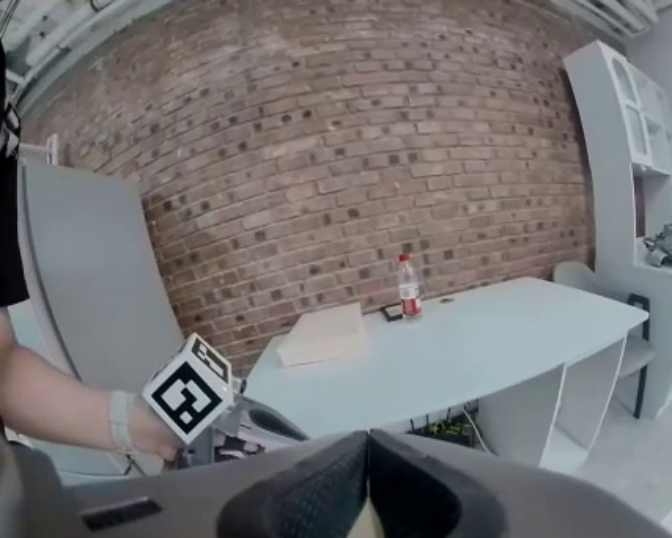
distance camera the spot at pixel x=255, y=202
920 mm.
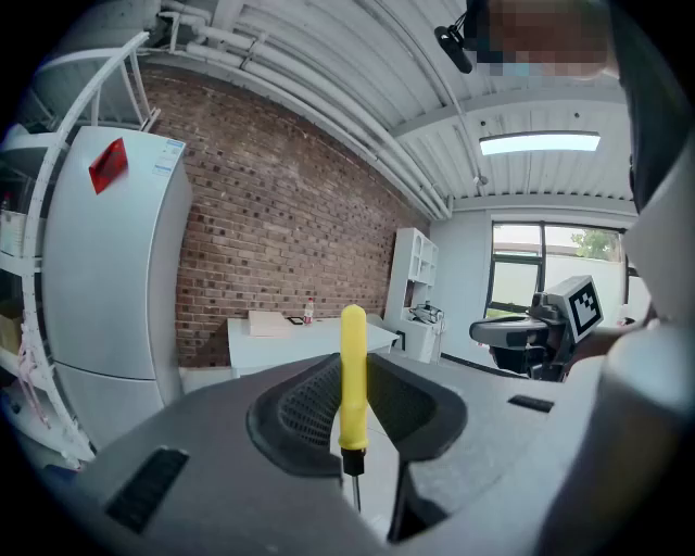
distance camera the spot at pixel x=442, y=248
2800 mm.
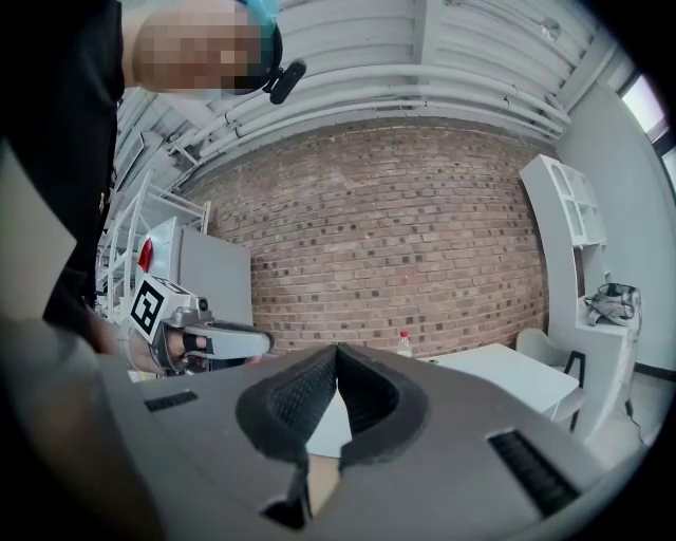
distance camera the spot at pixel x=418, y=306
853 mm.
